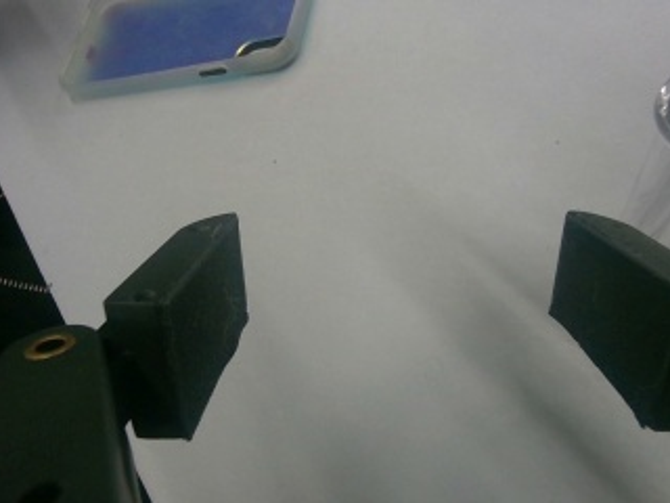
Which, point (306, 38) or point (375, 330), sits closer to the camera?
point (375, 330)

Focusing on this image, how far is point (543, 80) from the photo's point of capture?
6.53 inches

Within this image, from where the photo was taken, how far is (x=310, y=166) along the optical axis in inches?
7.47

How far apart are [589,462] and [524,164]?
96mm

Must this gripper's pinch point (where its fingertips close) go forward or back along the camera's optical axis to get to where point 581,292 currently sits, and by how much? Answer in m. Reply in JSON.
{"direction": "back", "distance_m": 0.023}

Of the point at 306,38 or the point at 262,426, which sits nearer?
the point at 262,426

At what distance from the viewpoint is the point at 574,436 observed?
4.73 inches

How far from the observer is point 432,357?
143 millimetres

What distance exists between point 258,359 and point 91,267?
10.1 cm

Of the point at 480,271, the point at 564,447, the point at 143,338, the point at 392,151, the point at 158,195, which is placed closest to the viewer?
the point at 143,338

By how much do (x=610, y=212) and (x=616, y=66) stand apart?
0.196 feet

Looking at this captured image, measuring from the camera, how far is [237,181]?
20.1 centimetres

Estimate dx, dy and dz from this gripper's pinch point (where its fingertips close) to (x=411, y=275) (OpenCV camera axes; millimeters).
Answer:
(10, 2, 44)

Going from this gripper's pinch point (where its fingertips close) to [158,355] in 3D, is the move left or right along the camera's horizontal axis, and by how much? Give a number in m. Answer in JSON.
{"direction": "left", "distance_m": 0.045}

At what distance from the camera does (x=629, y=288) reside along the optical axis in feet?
0.246

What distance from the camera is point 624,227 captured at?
8.4 cm

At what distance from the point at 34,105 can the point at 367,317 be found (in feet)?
0.823

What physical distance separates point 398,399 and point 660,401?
0.268 ft

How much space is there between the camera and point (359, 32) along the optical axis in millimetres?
210

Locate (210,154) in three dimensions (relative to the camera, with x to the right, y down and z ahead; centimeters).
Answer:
(-5.7, -4.5, 21.4)

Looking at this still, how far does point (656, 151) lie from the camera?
14.1 cm

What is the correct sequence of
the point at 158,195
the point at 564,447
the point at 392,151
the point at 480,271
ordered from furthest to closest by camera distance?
the point at 158,195, the point at 392,151, the point at 480,271, the point at 564,447

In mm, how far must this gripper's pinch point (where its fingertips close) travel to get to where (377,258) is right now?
52

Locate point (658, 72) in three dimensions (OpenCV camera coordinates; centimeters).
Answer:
(11.4, -6.3, 15.1)

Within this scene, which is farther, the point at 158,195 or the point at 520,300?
the point at 158,195

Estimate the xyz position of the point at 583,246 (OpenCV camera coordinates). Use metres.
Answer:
(0.049, -0.001, 0.086)

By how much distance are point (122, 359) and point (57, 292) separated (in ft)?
0.546
